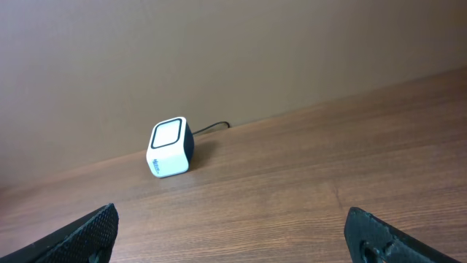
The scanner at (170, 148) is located 42.5 cm from the end effector's fingertips.
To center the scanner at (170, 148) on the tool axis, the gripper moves 13.1 cm to the left and 17.1 cm down.
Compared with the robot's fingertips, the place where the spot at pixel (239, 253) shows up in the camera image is lower.
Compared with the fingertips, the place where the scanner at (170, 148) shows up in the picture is higher.
